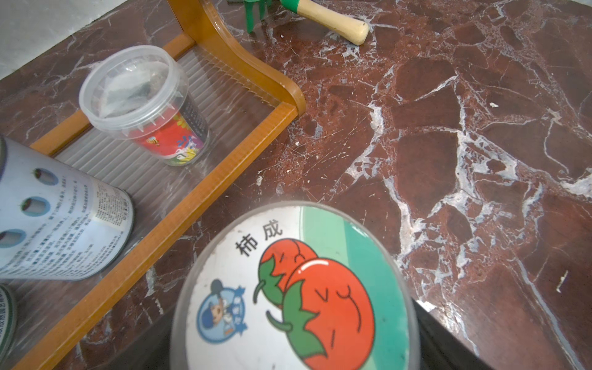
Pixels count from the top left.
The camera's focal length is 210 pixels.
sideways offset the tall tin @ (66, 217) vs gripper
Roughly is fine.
14cm left.
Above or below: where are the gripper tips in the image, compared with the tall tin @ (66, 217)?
Below.
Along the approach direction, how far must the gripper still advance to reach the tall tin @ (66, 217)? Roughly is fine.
Around 4cm.
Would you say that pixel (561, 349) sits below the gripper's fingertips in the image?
Yes.
